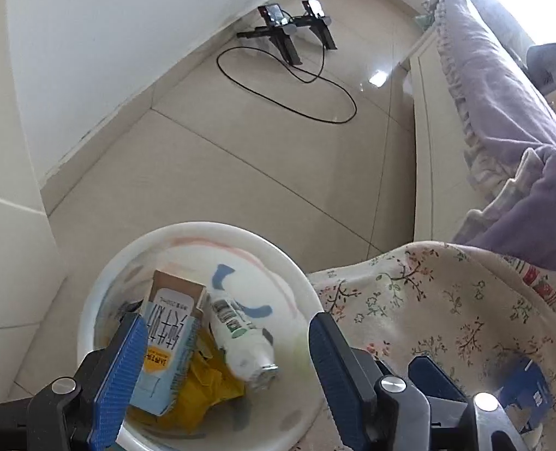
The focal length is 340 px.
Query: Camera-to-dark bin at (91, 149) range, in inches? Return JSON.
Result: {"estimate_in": null}
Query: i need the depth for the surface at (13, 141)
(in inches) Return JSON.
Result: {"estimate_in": 7.1}
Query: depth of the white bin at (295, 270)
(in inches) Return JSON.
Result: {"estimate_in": 11.1}
